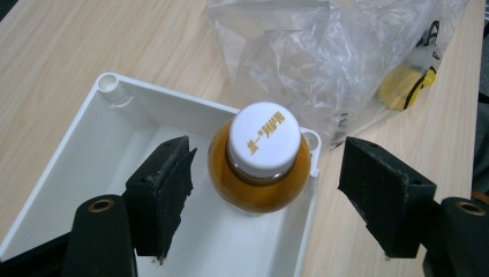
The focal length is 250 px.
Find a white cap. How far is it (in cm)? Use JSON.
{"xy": [263, 143], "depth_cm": 10.2}
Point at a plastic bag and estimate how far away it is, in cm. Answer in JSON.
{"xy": [335, 59], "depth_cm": 22.3}
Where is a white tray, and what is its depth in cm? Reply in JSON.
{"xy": [230, 244], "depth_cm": 24.5}
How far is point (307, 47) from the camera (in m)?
0.209
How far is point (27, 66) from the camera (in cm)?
31.0
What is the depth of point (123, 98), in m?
0.227
